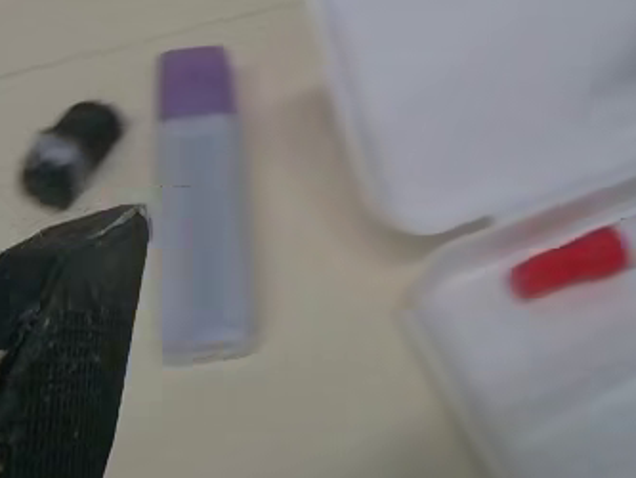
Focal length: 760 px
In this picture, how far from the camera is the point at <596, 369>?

20.6 centimetres.

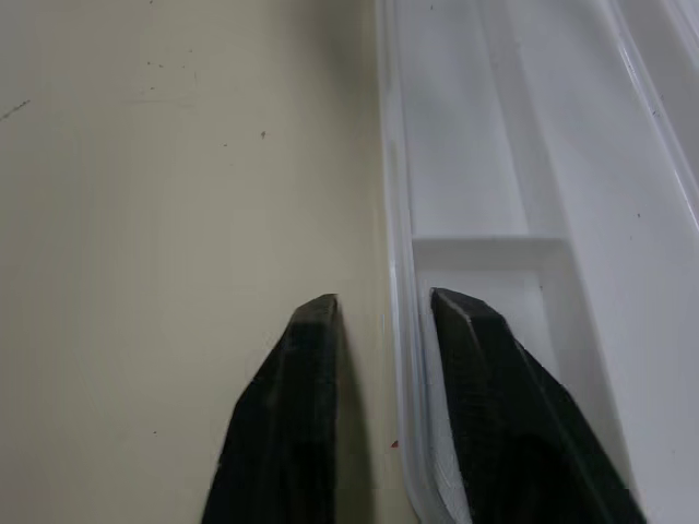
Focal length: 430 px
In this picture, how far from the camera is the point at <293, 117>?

13.7 centimetres.

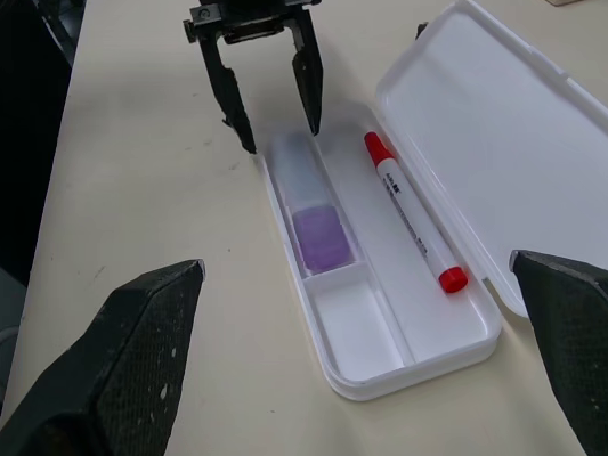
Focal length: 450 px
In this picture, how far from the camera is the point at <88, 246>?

29.5 centimetres.

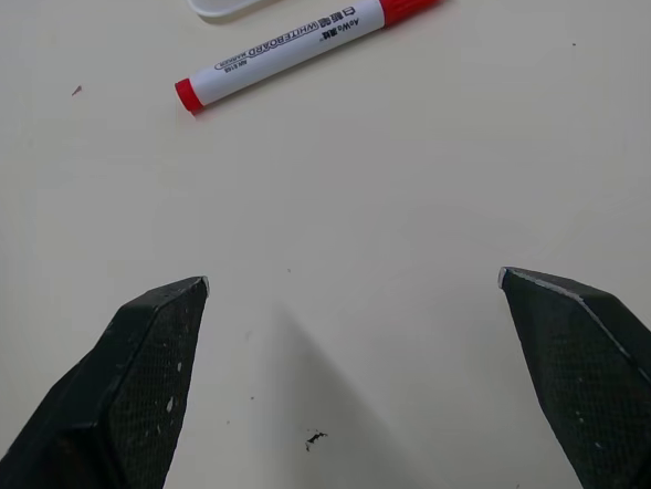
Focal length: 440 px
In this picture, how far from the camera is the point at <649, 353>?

6.4 centimetres.

